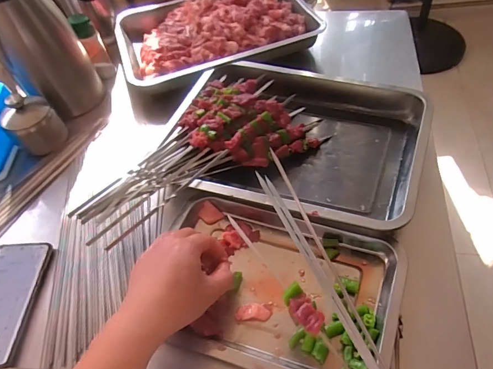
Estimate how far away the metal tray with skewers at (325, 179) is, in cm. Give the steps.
Opposite edges: (181, 101), (427, 145)
Real span ≈ 37.8 cm
Apparent span = √((427 − 181)² + (145 − 101)²) = 250 px
Focal length ≈ 360 px
Distance from the camera = focal length × real span ÷ apparent span = 360 × 37.8 ÷ 250 = 54.4 cm
